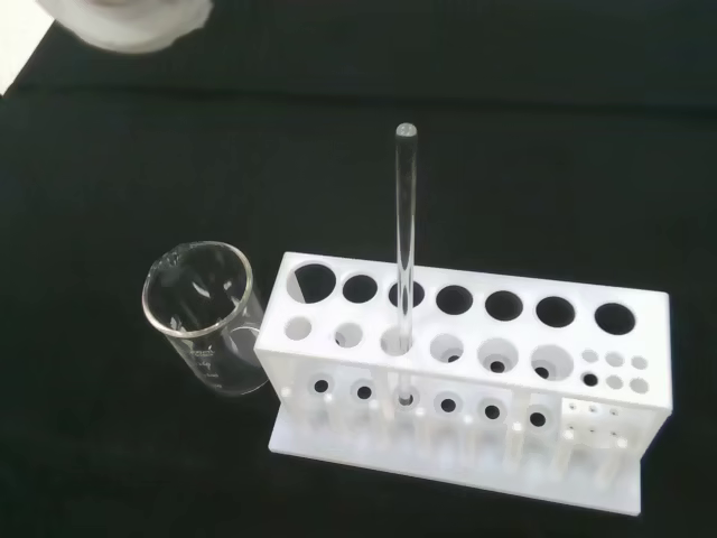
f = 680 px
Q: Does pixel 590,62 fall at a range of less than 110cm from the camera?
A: yep
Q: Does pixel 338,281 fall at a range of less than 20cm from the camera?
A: nope
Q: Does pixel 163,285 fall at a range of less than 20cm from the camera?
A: nope
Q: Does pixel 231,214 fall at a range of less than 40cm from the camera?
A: nope
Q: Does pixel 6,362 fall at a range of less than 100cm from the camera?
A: yep
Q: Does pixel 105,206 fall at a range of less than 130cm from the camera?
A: yep
